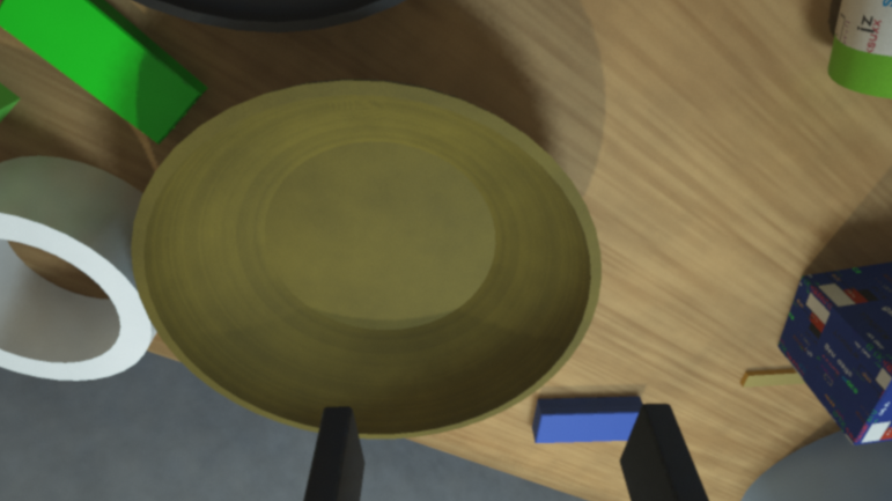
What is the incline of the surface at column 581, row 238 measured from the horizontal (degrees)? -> Roughly 72°.
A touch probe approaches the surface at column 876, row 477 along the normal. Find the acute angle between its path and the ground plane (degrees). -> Roughly 1°.
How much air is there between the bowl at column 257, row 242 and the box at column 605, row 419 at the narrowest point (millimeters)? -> Roughly 78 millimetres.
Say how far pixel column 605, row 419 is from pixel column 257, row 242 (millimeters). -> Roughly 263 millimetres.
